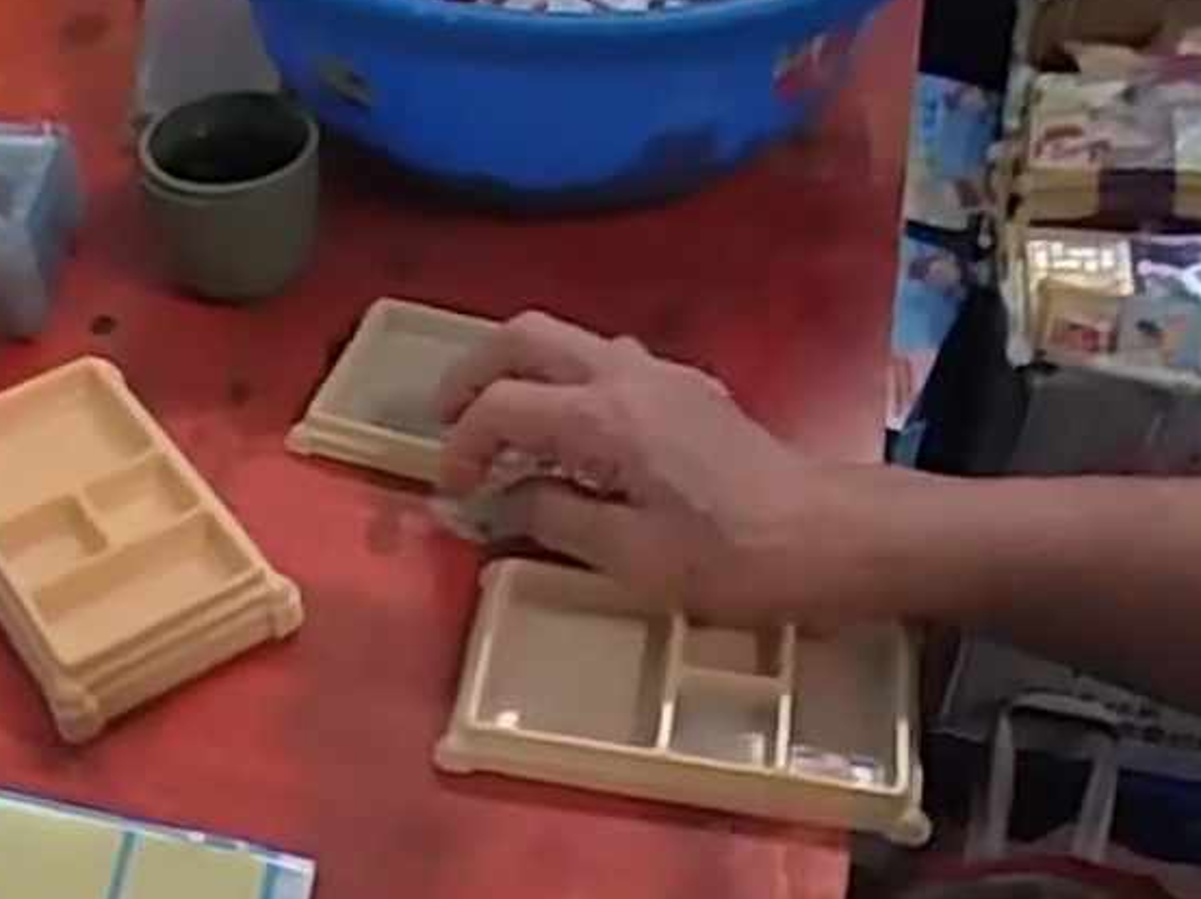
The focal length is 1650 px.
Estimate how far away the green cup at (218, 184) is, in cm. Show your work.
Endpoints: (230, 91), (230, 303)
Actual size ≈ 8.1 cm
Size in pixels = 303 - 91 = 212 px
Distance = focal length * actual size / size in pixels = 1650 * 8.1 / 212 = 63.0 cm
